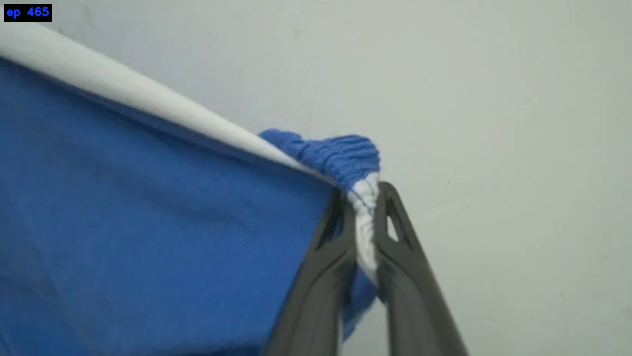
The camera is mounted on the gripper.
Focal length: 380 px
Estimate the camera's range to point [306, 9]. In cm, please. 18.2
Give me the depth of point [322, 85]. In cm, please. 18.6
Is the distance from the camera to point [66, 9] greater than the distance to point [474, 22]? yes
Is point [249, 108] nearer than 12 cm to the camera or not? no
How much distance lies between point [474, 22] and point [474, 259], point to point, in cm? 11.3
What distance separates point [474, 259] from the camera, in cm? 17.9
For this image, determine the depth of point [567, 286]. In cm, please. 16.8
